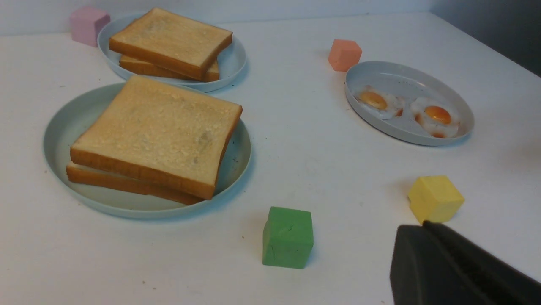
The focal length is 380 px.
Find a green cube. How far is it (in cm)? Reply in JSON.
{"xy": [287, 237], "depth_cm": 28.4}
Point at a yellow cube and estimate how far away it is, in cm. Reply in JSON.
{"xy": [435, 198], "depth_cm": 35.9}
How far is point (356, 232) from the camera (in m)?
0.353
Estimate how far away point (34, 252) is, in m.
0.273
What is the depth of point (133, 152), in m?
0.308
